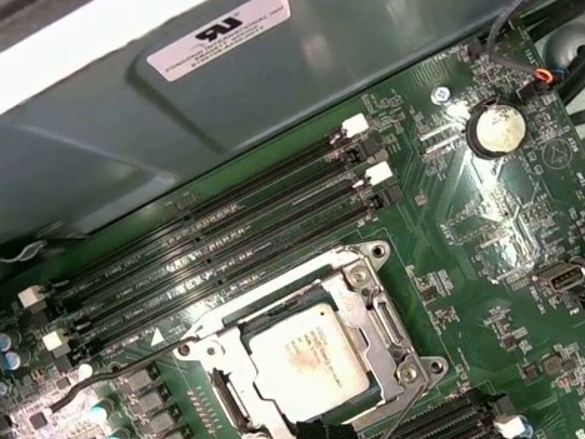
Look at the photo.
depth reading for the cpu cover at (378, 308) = 20 cm.
distance the round coin battery at (496, 129) to the cpu cover at (378, 308) = 9 cm.
camera-to-round coin battery at (496, 129) distance = 20 cm.
depth of the surface at (50, 300) = 21 cm.
farther from lens, the surface at (315, 148) or the surface at (114, 146) = The surface at (315, 148).
the surface at (468, 151) depth from viewpoint = 21 cm.
